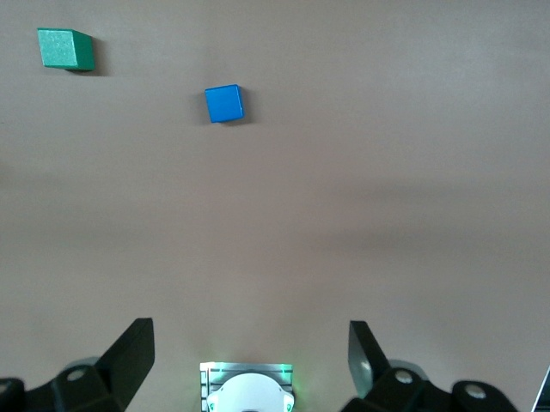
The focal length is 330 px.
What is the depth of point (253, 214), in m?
0.60
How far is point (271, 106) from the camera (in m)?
0.54
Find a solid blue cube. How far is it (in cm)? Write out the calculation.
Pixel: (224, 100)
Opposite edges: (221, 86), (228, 120)
Apparent size = sqrt((228 - 221)^2 + (120 - 86)^2) = 35 px
Real size ≈ 5.0 cm
Distance = focal length * real size / apparent size = 330 * 5.0 / 35 = 47.1 cm
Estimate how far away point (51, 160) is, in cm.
55.7
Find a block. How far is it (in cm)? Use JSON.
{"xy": [65, 47], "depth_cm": 45.9}
